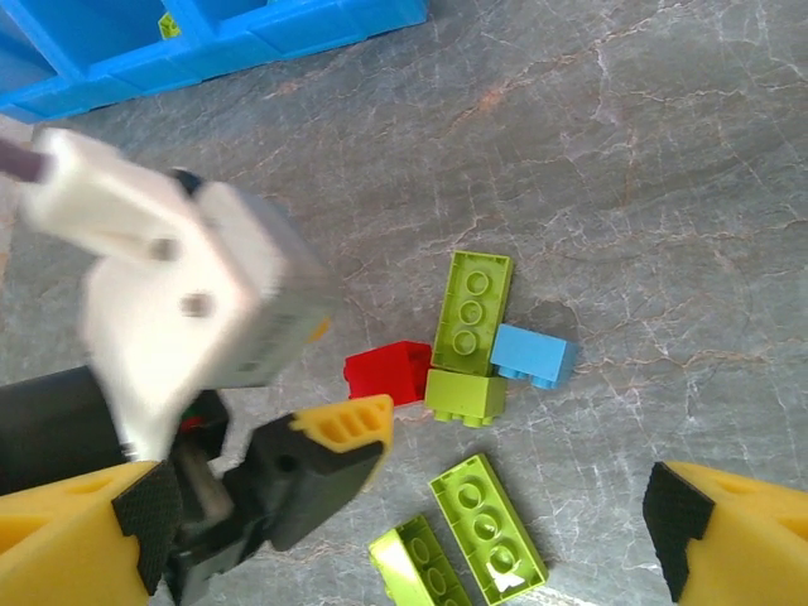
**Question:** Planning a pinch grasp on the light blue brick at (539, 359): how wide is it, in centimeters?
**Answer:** 2.2 cm.

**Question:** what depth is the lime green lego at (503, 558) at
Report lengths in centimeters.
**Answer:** 23.8 cm.

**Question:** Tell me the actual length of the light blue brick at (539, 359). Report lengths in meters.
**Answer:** 0.038 m.

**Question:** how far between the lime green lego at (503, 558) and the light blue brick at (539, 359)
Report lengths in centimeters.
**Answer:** 10.1 cm.

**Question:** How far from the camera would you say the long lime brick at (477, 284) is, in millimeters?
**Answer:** 266 mm.

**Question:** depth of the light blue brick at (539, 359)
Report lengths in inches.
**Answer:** 8.7 in.

